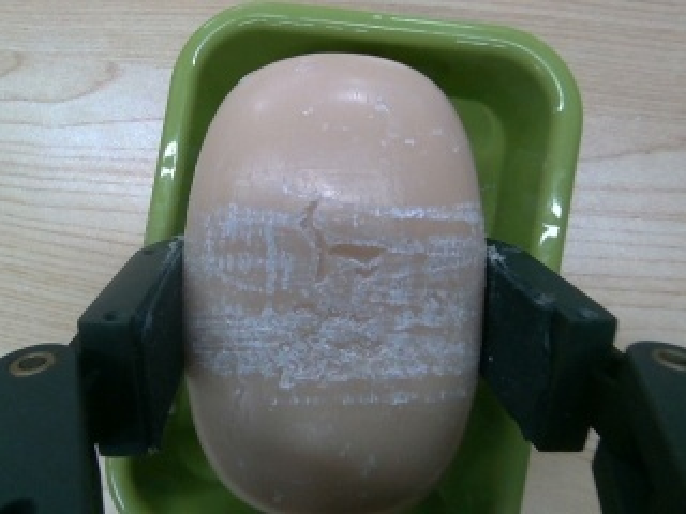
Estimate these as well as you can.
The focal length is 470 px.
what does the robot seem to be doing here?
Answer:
It seems to be gripping a bar of soap to pick it up from or place it in a dish.
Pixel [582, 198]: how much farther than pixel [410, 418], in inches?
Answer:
~2.6 inches.
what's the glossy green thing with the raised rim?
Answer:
a soap dish or small tray
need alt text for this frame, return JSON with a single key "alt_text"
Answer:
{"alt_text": "Two dark gripper fingers on either side of a worn, peach-colored bar of soap over a green dish on a light wood-grain surface"}
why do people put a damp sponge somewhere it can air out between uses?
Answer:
So it dries faster and is less likely to grow bacteria or smell bad.
